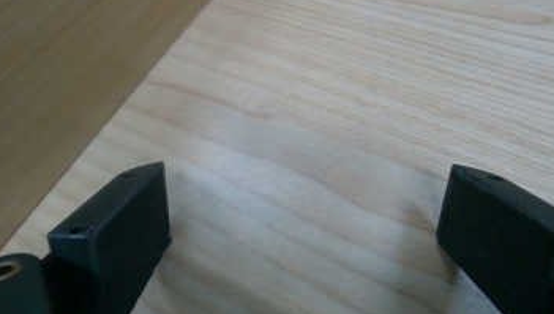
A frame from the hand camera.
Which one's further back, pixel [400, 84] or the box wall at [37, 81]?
Pixel [400, 84] is more distant.
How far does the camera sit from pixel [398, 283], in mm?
Roughly 94 mm.
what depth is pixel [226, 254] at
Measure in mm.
97 mm or so.
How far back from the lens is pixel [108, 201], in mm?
The depth is 68 mm.
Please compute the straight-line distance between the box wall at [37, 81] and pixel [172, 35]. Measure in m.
Best guess: 0.058 m.
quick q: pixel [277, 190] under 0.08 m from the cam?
no
